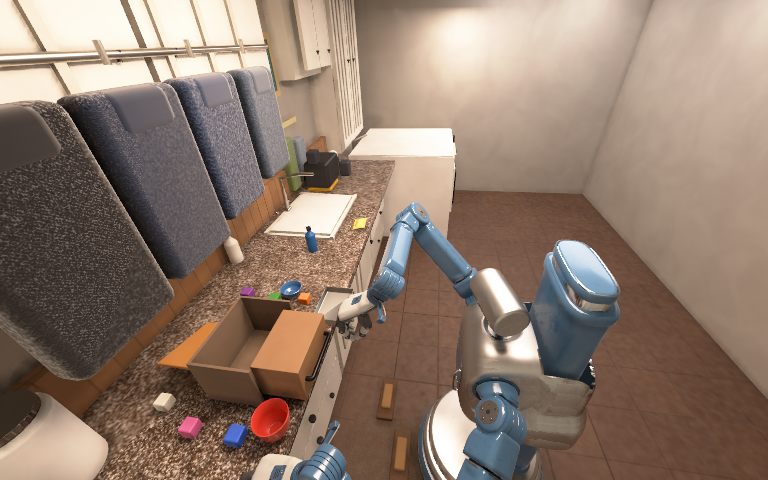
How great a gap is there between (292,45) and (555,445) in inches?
107.00

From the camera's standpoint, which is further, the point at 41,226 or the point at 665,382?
the point at 665,382

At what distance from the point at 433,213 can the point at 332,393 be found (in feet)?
6.871

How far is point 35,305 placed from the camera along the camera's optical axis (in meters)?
0.583

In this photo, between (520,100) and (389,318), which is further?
(520,100)

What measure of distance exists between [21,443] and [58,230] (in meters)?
0.521

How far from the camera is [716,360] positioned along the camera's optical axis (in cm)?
204.5

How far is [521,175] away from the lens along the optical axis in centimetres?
420.7

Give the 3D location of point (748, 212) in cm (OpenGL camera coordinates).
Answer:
(245.9, 18.5, -199.4)

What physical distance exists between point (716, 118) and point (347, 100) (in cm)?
308.1

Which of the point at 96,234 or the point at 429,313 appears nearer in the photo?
the point at 96,234

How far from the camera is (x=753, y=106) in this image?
2.001 metres

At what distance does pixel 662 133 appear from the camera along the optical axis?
2792 mm

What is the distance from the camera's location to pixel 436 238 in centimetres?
123.6

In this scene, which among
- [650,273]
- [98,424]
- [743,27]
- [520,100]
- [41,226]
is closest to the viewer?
[41,226]

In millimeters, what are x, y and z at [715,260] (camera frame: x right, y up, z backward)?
(2472, -153, -2204)

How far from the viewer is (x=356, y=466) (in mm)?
1610

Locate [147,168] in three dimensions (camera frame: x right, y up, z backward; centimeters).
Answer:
(-61.9, 18.7, -77.4)

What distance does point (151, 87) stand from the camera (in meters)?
0.780

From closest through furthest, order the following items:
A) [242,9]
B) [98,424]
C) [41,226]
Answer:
[41,226]
[98,424]
[242,9]

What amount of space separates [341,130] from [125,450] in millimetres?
2763

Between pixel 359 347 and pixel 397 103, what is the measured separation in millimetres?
3153

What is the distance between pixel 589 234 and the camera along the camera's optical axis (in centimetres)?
337.0
